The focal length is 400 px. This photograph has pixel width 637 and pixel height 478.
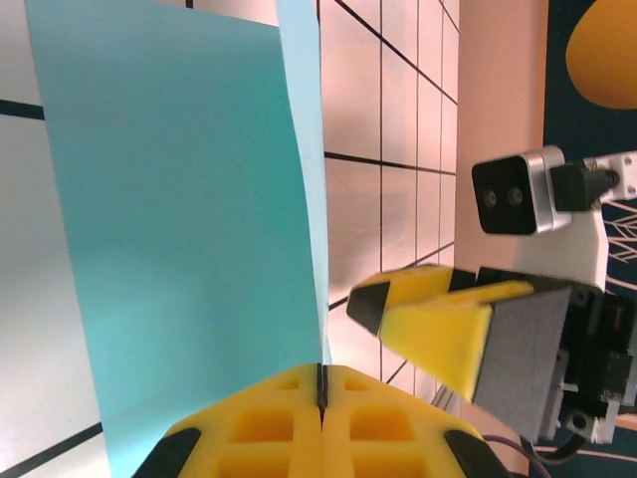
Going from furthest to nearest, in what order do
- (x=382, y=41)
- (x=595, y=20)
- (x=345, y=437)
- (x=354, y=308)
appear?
(x=595, y=20) → (x=382, y=41) → (x=354, y=308) → (x=345, y=437)

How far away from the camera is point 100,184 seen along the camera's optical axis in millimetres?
127

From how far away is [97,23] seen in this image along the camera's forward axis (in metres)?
0.12

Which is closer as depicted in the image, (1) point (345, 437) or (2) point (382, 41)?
(1) point (345, 437)

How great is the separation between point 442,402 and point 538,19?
56.9 cm

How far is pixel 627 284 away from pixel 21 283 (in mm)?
689

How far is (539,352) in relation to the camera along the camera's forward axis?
147 mm

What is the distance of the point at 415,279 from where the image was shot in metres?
0.21

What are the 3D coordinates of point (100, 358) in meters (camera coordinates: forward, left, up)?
(0.129, 0.072, -0.039)

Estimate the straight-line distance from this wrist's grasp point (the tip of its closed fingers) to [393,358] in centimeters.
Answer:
30.5

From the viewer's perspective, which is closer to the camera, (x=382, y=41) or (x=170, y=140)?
(x=170, y=140)

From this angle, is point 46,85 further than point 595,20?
No

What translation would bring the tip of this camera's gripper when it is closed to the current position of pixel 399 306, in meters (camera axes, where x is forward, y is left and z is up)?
(0.061, -0.031, 0.009)

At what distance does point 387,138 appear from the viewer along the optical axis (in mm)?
341

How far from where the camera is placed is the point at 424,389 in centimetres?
48.4

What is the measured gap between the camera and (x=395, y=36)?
1.136 ft

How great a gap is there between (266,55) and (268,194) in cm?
6.7

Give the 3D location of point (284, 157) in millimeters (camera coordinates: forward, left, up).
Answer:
(199, 16, 42)

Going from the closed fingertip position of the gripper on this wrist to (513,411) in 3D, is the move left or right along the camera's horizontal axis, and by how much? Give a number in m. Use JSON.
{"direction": "right", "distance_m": 0.071}

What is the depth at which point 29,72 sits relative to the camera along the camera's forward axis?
108 mm

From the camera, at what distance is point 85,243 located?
0.12 meters

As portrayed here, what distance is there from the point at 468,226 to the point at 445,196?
0.12m

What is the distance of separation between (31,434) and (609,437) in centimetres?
20.8

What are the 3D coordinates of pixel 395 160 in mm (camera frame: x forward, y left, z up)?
(361, -72, 74)

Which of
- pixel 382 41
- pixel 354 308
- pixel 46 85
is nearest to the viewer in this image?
pixel 46 85

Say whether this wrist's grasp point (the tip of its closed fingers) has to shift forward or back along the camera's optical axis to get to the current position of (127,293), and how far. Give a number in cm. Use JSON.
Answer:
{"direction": "forward", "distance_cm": 4.3}

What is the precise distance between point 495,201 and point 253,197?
0.13 m
